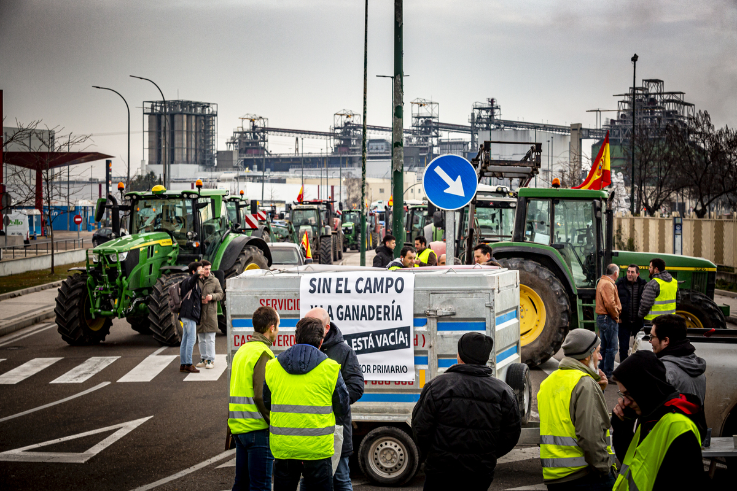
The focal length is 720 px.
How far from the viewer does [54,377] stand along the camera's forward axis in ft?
39.0

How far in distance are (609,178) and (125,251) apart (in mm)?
10484

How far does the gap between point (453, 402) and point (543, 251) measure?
299 inches

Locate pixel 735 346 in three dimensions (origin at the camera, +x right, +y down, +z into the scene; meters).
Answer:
(3.25, 0.90, 6.40)

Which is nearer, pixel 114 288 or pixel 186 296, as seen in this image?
pixel 186 296

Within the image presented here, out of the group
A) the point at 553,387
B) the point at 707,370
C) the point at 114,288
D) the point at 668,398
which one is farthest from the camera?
the point at 114,288

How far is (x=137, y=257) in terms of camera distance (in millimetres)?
14531

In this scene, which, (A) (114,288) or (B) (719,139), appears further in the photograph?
(B) (719,139)

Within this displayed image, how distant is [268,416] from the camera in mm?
5289

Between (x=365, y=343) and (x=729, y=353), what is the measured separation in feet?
10.6

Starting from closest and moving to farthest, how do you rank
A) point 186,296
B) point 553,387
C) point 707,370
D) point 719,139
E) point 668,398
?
point 668,398 → point 553,387 → point 707,370 → point 186,296 → point 719,139

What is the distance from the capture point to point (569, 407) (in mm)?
4395

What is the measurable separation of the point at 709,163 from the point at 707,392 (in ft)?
104

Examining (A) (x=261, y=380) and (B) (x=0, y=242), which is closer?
(A) (x=261, y=380)

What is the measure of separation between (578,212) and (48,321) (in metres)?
13.6

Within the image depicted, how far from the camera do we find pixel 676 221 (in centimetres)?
2745

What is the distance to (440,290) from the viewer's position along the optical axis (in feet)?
21.1

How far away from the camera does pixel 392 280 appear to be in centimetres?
654

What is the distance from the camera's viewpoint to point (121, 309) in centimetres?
1428

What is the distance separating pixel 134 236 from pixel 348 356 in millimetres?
10663

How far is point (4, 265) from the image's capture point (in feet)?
92.9

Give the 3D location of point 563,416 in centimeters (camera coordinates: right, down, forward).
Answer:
(119, 104, 440)

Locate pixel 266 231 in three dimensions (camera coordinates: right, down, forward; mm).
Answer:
(-3279, -463, 23156)
